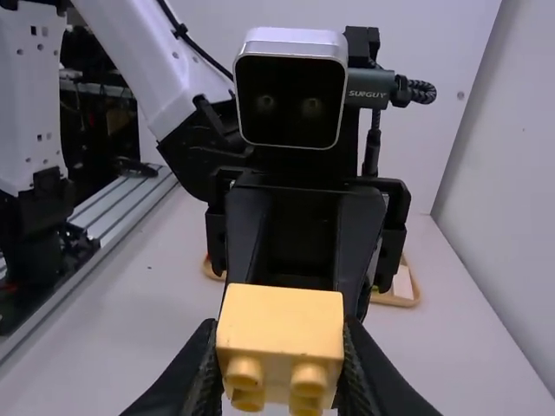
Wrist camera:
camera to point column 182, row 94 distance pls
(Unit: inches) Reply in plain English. Point column 182, row 94 appears at a camera distance of 9.6 inches.
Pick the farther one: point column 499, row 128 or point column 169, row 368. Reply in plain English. Looking at point column 499, row 128 and point column 169, row 368, the one further back is point column 499, row 128.
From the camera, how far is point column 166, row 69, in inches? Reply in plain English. Point column 166, row 69 is at a depth of 9.7 inches.
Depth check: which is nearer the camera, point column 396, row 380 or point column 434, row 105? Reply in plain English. The nearer to the camera, of point column 396, row 380 and point column 434, row 105, is point column 396, row 380.
